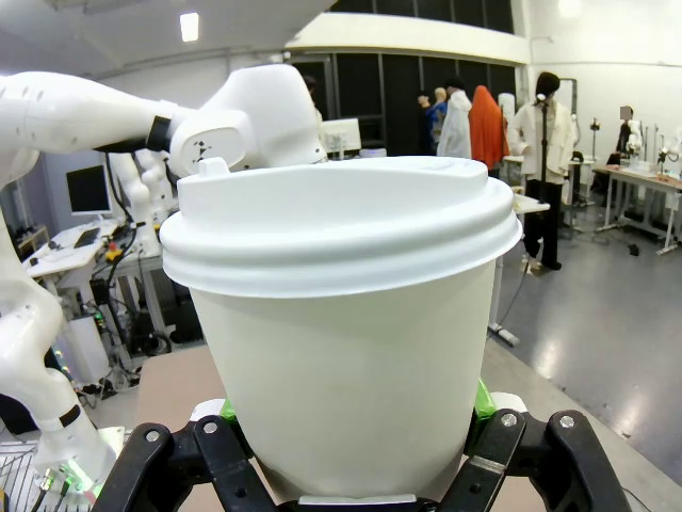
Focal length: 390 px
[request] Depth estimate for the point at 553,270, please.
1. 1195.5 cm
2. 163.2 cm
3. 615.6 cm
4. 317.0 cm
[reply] 4. 317.0 cm
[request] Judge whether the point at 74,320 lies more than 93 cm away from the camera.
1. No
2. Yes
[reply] 2. Yes
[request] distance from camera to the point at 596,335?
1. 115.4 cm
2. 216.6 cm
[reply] 2. 216.6 cm
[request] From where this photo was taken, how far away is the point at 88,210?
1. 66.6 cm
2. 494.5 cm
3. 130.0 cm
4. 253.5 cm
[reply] 4. 253.5 cm
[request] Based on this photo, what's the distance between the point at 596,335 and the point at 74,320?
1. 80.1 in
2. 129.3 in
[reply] 2. 129.3 in
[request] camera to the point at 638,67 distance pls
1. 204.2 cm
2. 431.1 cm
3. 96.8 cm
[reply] 2. 431.1 cm
